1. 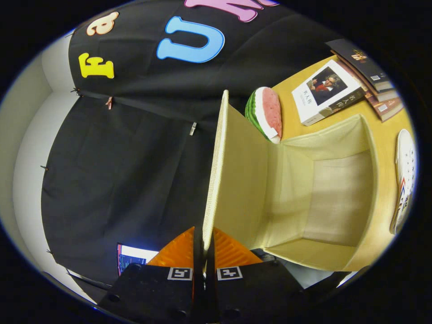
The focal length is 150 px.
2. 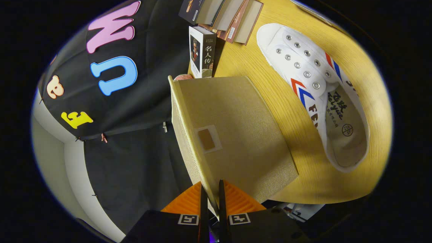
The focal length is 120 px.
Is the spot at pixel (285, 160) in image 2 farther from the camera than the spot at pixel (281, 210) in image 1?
No.
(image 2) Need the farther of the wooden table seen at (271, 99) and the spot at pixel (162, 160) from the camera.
The spot at pixel (162, 160).
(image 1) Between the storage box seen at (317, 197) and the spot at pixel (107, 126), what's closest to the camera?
The storage box seen at (317, 197).
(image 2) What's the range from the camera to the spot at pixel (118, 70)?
0.537 m.
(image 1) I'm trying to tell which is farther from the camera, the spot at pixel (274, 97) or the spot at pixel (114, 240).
The spot at pixel (114, 240).
